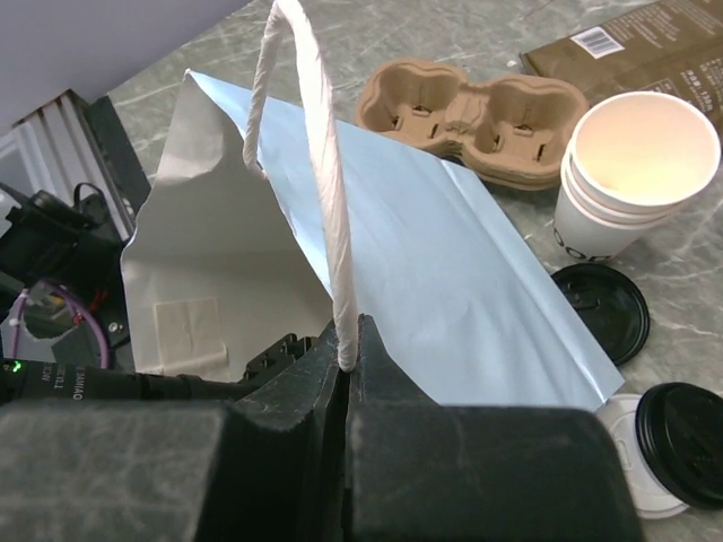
d(the takeout coffee at (638, 171), the spot at pixel (40, 410)) = 13 inches
the spot at pixel (306, 383) depth (from camera) = 3 inches
the spot at pixel (88, 204) depth estimate = 21 inches
the dark coffee pouch at (644, 41) depth = 18 inches
